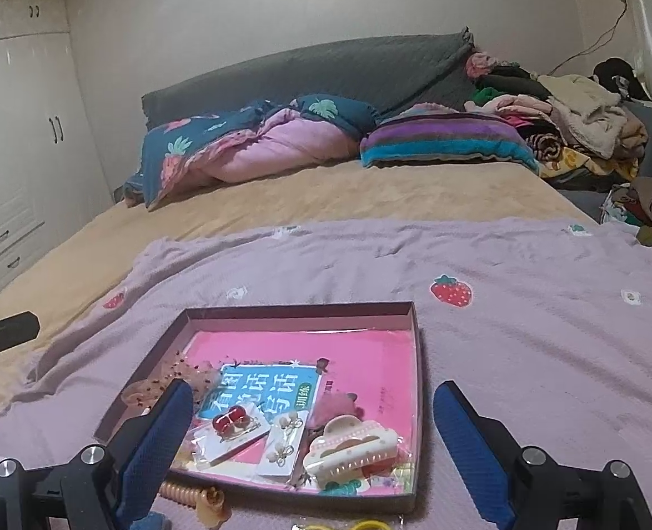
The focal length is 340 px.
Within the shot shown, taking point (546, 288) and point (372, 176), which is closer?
point (546, 288)

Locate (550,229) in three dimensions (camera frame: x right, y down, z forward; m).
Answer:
(0.426, -0.077, 0.544)

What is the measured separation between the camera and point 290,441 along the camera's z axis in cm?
25.5

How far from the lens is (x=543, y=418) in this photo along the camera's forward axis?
0.234m

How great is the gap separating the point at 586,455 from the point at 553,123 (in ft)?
5.102

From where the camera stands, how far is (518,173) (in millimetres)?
897

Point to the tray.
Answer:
[412, 353]

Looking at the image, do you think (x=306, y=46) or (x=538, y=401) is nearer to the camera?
(x=538, y=401)

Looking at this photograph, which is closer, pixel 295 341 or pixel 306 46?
pixel 295 341

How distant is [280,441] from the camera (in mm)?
258

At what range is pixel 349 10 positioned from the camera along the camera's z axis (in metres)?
1.691

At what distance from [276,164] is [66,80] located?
231.7 centimetres

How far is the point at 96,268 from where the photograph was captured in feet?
2.602

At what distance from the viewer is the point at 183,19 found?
5.839 ft

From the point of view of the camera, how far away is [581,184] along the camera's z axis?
4.007 ft

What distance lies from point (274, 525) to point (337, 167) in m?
1.173

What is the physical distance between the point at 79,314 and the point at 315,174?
880 mm

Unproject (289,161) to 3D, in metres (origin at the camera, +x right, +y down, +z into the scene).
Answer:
(-0.138, -0.395, 1.258)
